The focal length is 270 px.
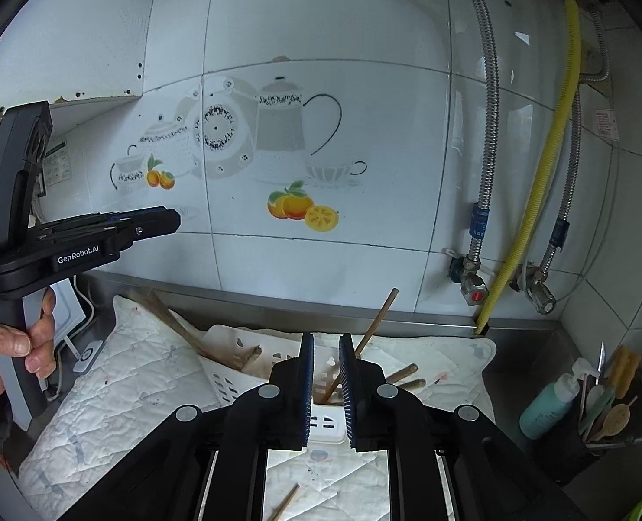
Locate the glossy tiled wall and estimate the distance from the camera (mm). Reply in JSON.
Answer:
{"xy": [323, 260], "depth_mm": 392}

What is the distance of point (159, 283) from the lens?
46.3 centimetres

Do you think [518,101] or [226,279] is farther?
[226,279]

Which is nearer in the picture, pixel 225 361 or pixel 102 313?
pixel 225 361

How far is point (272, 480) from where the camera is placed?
0.253 metres

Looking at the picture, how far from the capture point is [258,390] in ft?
0.247

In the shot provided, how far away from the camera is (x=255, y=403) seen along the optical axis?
0.227ft

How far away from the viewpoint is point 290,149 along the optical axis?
1.064 feet

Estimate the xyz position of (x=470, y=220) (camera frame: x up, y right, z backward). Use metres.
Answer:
(0.057, 0.207, -0.326)

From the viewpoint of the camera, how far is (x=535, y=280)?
30.4 cm

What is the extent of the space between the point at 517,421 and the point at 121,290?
851mm

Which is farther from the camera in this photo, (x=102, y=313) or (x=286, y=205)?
(x=102, y=313)

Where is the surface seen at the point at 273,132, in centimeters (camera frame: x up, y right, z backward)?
(16.8, -6.1, -31.7)

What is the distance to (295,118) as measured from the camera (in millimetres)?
305

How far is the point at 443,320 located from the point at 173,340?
507 mm

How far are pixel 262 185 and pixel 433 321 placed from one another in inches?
13.01

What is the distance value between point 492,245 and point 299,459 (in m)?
0.409

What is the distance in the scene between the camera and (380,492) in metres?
0.237
